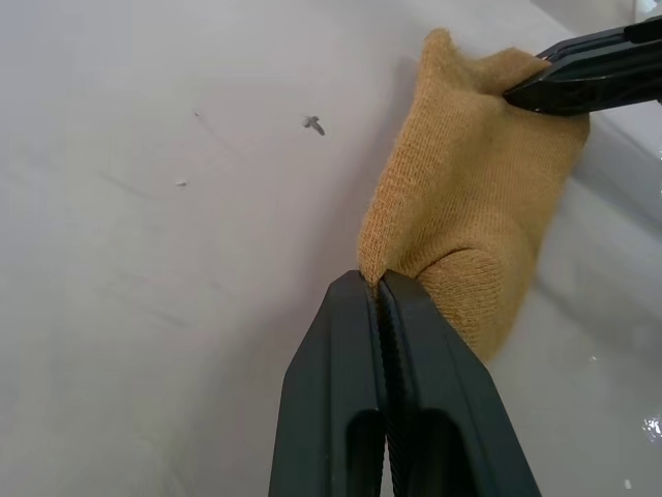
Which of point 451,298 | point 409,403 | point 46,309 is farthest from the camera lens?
point 451,298

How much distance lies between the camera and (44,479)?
0.07 metres

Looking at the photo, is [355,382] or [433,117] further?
[433,117]

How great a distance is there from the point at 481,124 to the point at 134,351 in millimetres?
141

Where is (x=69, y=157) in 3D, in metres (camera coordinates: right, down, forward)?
(-0.065, -0.023, 0.099)

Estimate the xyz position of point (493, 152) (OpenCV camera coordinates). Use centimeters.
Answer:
(6.5, -3.9, 16.3)

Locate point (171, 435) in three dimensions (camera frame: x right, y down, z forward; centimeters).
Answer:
(-3.2, 3.6, 7.9)

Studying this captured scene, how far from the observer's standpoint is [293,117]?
0.14 metres

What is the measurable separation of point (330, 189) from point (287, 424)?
78 mm

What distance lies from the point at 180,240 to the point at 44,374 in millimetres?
39

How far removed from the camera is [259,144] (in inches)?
4.89

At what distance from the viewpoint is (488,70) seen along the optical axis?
18.3cm

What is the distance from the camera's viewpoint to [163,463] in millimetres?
76

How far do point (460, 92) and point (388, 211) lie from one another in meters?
0.08

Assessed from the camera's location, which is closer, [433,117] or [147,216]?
[147,216]

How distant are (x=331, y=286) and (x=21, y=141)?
0.271 ft

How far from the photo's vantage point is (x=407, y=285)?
87 millimetres

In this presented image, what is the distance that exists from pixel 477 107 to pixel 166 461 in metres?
0.15

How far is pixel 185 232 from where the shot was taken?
10.1 centimetres

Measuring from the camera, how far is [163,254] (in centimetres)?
9.6

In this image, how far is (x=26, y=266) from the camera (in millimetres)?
84

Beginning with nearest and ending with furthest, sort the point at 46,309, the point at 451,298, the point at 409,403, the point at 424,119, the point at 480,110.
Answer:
the point at 409,403 → the point at 46,309 → the point at 451,298 → the point at 424,119 → the point at 480,110

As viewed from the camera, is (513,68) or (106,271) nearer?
(106,271)
